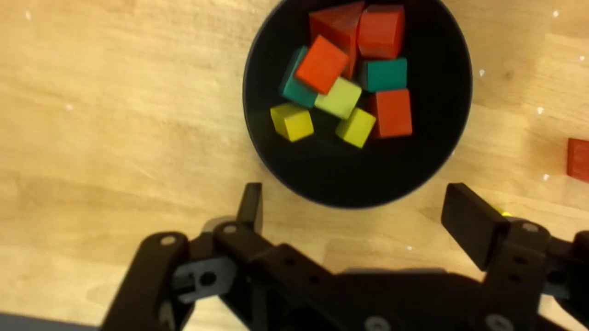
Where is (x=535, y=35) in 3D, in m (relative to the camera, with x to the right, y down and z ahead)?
(0.220, -0.121, 0.310)

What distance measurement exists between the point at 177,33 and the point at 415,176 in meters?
0.234

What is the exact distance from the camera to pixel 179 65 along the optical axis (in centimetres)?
29.5

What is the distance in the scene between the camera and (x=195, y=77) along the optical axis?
11.74 inches

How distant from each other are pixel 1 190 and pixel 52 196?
0.144 ft

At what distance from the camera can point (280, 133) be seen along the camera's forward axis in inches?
11.45

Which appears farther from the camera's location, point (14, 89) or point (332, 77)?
point (14, 89)

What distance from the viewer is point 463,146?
33.1 cm

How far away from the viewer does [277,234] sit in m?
0.339

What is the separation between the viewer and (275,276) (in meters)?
0.085

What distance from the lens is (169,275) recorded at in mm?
92

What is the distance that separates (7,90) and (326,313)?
349 mm

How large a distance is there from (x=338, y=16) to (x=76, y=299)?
1.191ft

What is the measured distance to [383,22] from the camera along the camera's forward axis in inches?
9.89

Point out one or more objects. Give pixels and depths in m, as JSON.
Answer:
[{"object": "red cube", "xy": [322, 64], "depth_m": 0.249}, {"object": "red wedge", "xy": [337, 25], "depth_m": 0.253}, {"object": "yellow-green cube", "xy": [339, 98], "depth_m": 0.274}]

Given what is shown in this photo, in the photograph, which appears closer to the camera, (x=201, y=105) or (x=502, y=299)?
(x=502, y=299)

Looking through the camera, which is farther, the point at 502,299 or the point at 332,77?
the point at 332,77

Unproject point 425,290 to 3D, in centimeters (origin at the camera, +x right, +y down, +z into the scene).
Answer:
(3.4, 3.3, 9.0)
